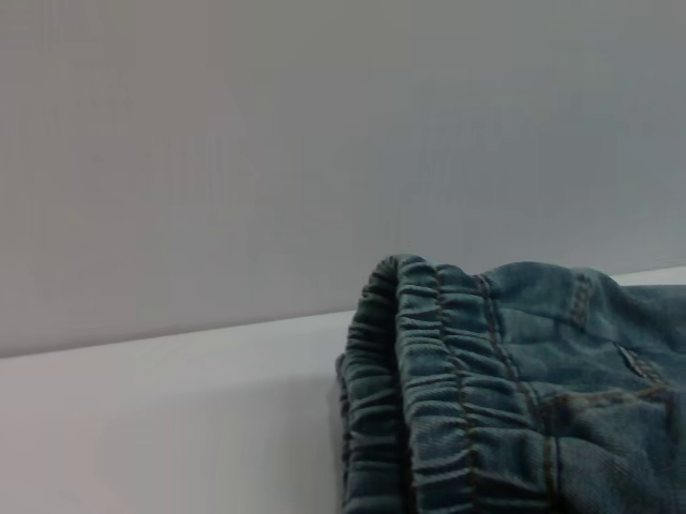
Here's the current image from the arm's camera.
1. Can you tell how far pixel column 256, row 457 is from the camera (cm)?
approx. 28.6 centimeters
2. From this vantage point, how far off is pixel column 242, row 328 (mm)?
approx. 363 millimeters
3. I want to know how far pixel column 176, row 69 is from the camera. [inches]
approx. 11.0 inches
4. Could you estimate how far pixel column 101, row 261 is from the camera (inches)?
approx. 12.6 inches
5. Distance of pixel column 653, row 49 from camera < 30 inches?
yes
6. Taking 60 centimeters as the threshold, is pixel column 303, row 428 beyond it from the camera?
no
